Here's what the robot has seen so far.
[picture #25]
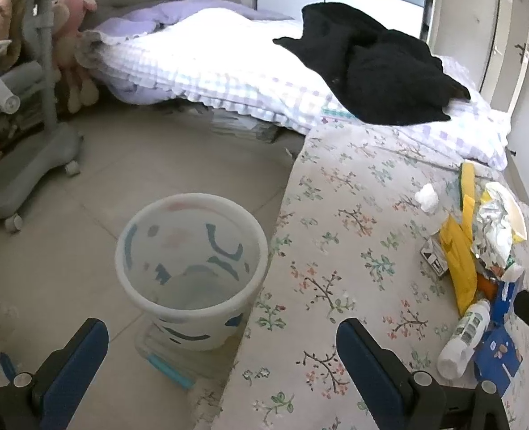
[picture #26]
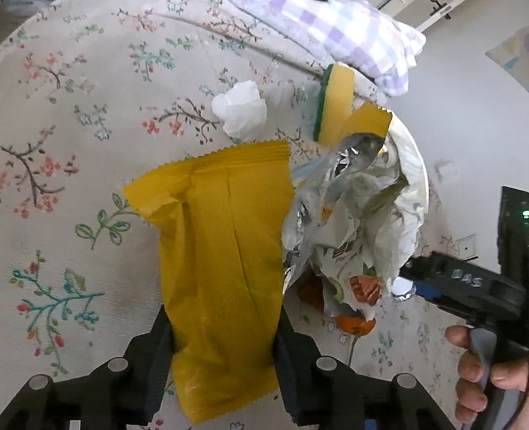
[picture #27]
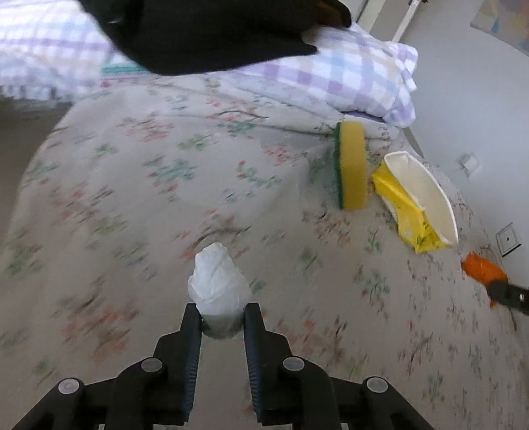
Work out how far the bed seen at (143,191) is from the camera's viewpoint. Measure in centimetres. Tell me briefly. 20.9 centimetres, roughly.
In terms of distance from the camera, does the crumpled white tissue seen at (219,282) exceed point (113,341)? no
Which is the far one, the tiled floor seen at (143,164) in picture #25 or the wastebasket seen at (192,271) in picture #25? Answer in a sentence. It's the tiled floor.
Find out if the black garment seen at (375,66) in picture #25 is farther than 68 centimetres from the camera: no
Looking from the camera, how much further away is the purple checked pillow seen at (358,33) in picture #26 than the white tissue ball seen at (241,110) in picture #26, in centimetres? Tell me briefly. 8.5 centimetres farther.
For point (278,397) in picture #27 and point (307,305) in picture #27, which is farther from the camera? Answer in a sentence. I'd go with point (307,305) in picture #27.
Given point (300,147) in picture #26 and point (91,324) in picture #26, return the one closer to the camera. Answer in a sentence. Point (91,324) in picture #26 is nearer the lens.
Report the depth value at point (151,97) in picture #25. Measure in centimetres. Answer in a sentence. I'd estimate 98.6 centimetres.
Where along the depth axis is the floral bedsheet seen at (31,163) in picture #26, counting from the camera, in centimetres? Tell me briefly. Roughly 10.7 centimetres.
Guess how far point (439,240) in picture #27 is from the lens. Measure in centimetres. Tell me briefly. 26.1 centimetres, roughly.
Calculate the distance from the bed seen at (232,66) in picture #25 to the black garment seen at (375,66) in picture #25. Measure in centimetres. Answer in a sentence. It's about 38.8 centimetres.
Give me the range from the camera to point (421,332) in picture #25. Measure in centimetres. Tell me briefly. Around 24.7 centimetres.
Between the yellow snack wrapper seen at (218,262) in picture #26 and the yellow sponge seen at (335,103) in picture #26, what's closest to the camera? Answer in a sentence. The yellow snack wrapper is the nearer one.
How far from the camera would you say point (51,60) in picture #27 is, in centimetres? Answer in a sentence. It's about 30.2 centimetres away.
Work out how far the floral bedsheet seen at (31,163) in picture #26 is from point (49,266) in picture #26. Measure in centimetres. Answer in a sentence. It comes to 5.9 centimetres.
